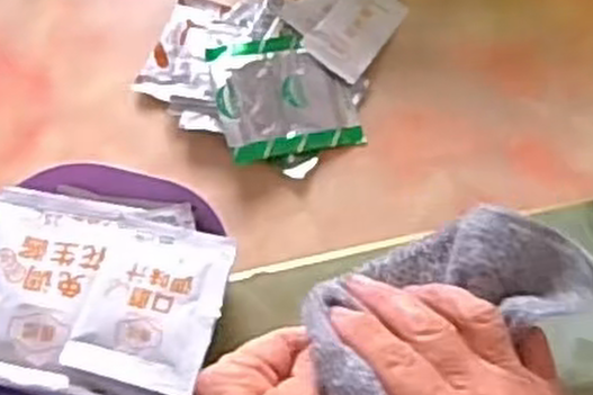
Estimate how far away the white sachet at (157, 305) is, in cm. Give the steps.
Edges: (193, 231), (138, 393)
True size ≈ 8.1 cm
Size in pixels = √((193 - 138)² + (393 - 231)²) = 171 px
Focal length ≈ 900 px
Depth = focal length × true size / size in pixels = 900 × 8.1 / 171 = 42.6 cm
